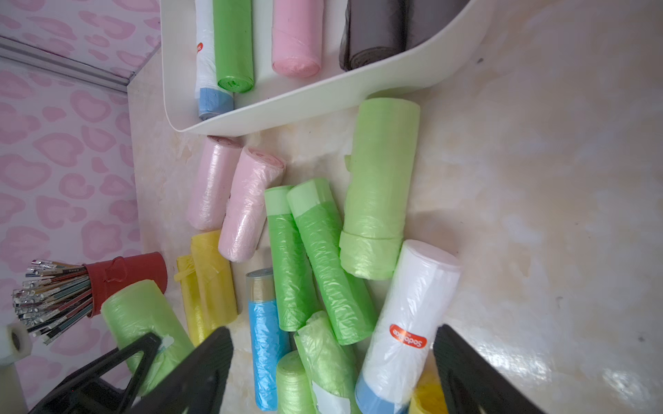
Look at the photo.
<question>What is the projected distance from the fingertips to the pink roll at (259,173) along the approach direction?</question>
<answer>18.6 centimeters</answer>
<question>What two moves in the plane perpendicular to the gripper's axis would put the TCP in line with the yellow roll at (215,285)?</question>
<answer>Left by 16.4 centimeters / down by 15.3 centimeters</answer>
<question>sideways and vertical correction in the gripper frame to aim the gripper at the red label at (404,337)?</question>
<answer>Right by 5.8 centimeters / down by 7.6 centimeters</answer>
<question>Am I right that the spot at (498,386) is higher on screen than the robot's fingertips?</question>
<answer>No</answer>
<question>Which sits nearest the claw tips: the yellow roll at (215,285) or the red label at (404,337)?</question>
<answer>The red label</answer>
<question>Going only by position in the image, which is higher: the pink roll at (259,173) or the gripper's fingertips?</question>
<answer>The pink roll at (259,173)</answer>
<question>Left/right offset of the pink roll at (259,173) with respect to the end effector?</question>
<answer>Left by 8.0 centimeters</answer>
